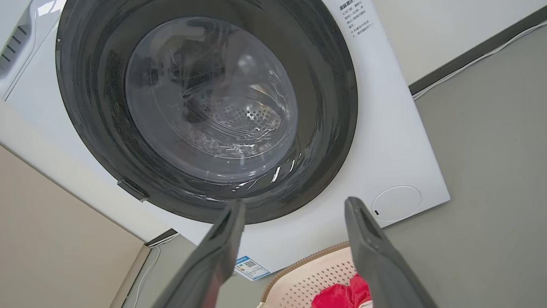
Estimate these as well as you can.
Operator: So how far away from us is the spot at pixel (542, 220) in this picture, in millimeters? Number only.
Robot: 390
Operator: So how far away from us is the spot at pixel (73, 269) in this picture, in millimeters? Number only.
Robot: 1193
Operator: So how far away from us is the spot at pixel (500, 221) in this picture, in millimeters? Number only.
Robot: 436
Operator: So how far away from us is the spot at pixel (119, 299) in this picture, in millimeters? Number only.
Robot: 1256
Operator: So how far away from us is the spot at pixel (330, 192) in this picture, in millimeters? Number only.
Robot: 545
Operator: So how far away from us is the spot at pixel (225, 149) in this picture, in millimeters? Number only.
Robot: 561
